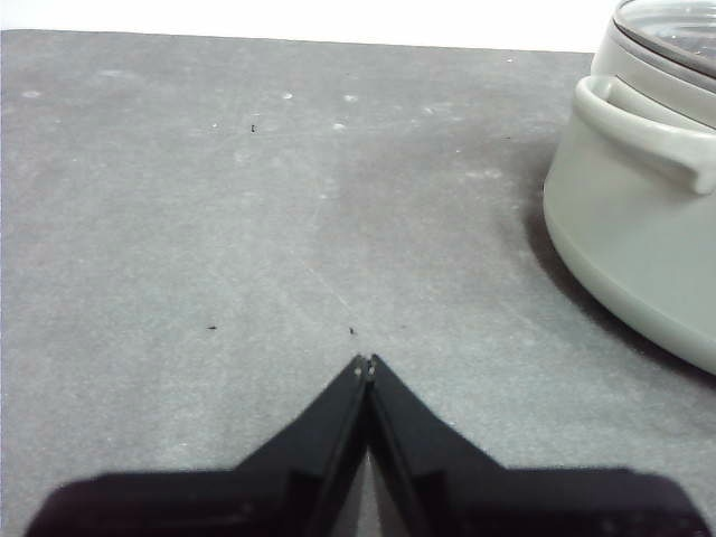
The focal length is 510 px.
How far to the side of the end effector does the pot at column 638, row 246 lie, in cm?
right 12.8
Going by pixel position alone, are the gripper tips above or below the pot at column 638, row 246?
below
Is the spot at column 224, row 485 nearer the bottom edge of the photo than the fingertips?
yes
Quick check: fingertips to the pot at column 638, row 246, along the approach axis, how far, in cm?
11.4
